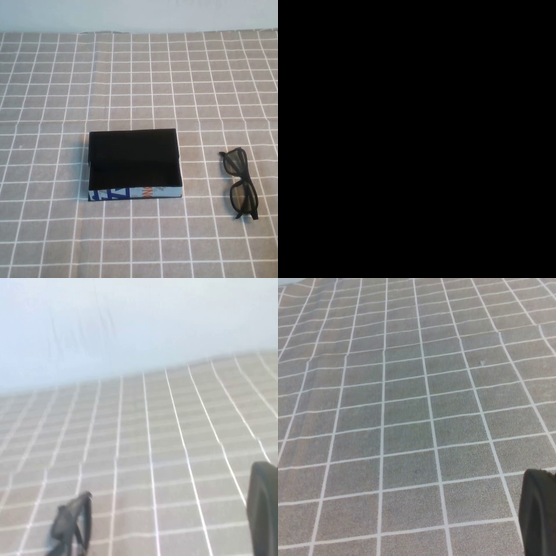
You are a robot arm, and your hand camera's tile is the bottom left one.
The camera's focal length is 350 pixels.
Question: Is pixel x=102, y=291 farther from the camera than pixel x=50, y=500, or is it the other way around? Format: JSON
Answer: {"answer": "pixel x=102, y=291"}

Question: Work out how far the pale wall at x=134, y=318 is from pixel x=251, y=347. (Unit: m) Format: JSON
Answer: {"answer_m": 0.266}

Question: What's the distance from my viewpoint to pixel x=217, y=444? (Unit: m) Format: JSON
Answer: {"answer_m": 0.494}

Question: Give me the depth of the pale wall at x=134, y=318. (Unit: m) Format: JSON
Answer: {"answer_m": 0.739}

Question: I want to know how far pixel x=264, y=506 is from the camera. (Unit: m) Format: JSON
Answer: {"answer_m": 0.103}

Question: From this vantage point, how far off is pixel x=42, y=343? (Unit: m) Format: JSON
Answer: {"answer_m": 0.758}

